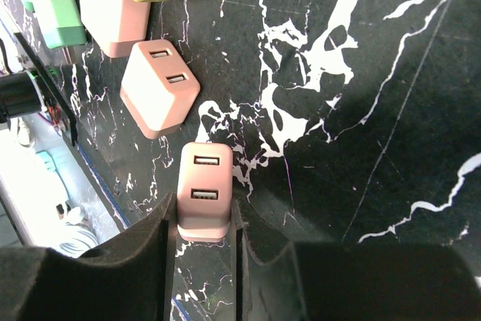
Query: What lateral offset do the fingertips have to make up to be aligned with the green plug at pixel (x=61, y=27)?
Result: left by 0.123 meters
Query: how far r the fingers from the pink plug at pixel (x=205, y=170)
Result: approximately 0.016 meters
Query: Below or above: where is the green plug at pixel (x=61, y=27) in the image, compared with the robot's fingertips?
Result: above
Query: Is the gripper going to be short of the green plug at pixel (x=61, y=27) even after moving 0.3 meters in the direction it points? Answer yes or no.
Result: no
